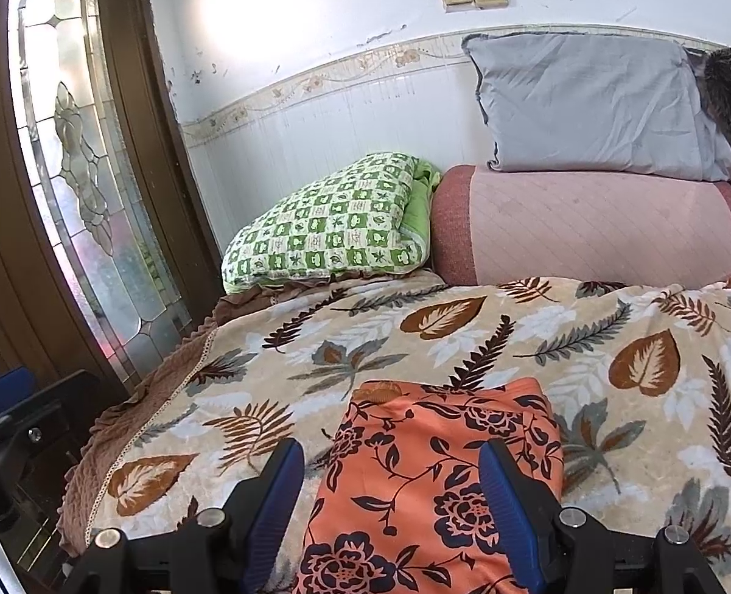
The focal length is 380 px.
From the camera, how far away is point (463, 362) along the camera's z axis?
1.768 ft

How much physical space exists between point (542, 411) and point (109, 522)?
0.60 m

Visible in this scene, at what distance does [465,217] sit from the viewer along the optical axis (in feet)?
2.55

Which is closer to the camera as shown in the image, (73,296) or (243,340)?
(243,340)

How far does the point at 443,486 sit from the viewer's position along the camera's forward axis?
0.30 metres

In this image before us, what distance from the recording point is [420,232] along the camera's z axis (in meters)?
0.80

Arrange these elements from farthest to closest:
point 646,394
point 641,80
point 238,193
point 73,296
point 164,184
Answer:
point 238,193 > point 164,184 > point 73,296 > point 641,80 > point 646,394

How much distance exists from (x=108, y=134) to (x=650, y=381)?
1.45 metres

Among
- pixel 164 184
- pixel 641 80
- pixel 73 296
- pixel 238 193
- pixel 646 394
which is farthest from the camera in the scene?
pixel 238 193

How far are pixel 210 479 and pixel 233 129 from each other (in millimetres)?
1151

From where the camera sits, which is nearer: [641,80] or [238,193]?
[641,80]

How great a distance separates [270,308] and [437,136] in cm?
64.3

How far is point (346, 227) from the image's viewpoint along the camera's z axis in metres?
0.79

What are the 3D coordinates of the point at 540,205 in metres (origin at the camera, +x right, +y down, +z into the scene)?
(0.359, -0.201, 0.709)

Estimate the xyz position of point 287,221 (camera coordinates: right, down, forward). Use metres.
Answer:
(-0.183, -0.181, 0.861)

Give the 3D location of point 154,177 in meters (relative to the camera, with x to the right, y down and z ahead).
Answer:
(-0.708, -0.420, 1.075)

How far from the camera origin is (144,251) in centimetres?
105.8

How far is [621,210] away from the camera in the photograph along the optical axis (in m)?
0.63

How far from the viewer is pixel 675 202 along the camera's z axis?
58.4 cm

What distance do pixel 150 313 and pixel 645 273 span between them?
135.3cm

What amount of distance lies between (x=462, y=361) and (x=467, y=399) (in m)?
0.14

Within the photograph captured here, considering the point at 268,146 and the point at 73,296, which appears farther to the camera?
the point at 268,146

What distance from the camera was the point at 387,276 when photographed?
781 mm
